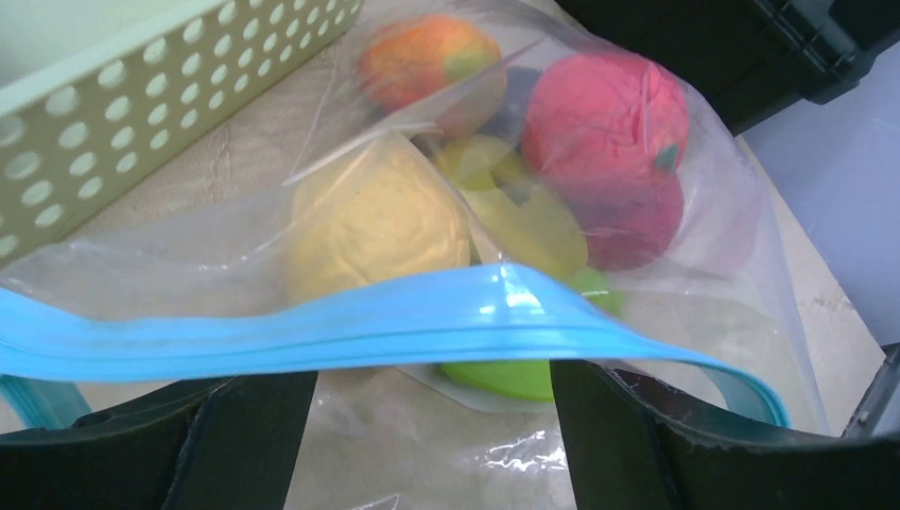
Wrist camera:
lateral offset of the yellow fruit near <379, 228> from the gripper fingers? Left: 1.7 cm.
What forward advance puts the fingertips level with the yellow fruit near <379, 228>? Approx. 2.2 cm.
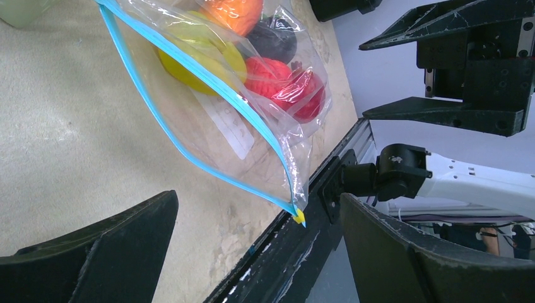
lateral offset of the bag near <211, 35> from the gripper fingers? Left: 4.0 cm.
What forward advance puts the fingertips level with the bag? Approx. 13.1 cm.
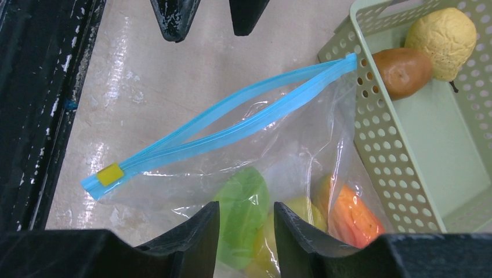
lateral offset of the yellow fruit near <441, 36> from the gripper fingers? Right: 23.2 cm.
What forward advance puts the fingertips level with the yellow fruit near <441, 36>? Approx. 21.6 cm.
